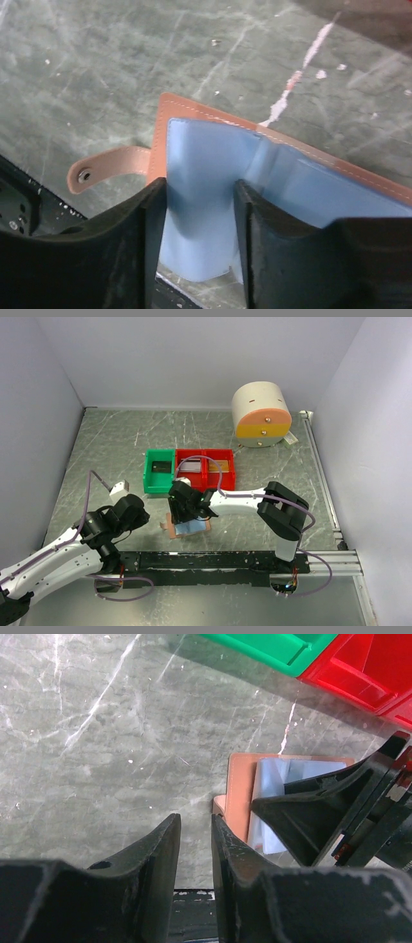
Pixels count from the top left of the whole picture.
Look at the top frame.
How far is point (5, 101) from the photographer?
206 mm

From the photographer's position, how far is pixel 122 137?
17.4 centimetres

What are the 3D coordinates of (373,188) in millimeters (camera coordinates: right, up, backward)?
(81, -18, -124)

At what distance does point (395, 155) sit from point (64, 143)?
0.218 m

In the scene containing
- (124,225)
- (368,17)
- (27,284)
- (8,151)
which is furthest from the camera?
(8,151)

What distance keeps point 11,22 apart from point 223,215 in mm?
192

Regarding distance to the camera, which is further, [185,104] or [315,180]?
[185,104]

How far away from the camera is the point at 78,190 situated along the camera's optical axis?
0.483 feet

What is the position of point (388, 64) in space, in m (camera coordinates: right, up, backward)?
(0.075, 0.037, -0.106)

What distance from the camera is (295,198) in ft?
0.428

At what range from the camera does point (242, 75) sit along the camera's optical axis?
129mm

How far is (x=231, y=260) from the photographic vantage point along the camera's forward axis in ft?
0.537

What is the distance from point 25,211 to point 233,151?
225mm

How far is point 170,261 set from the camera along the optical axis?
0.158m

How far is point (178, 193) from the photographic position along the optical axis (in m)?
0.136

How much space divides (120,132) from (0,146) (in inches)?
5.79

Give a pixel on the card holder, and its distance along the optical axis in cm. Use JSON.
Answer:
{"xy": [212, 161], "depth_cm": 13.0}

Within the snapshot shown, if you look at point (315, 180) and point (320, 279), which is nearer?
point (320, 279)
